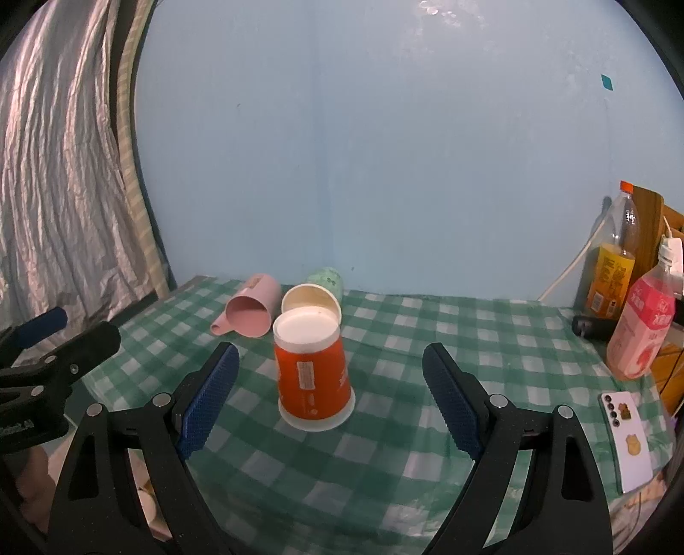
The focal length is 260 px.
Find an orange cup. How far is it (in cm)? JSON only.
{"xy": [316, 399], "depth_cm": 22.6}
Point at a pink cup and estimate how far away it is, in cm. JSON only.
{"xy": [248, 313], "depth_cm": 41.2}
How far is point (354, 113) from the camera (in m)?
0.378
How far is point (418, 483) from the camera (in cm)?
17.0
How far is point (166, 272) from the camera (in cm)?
66.7
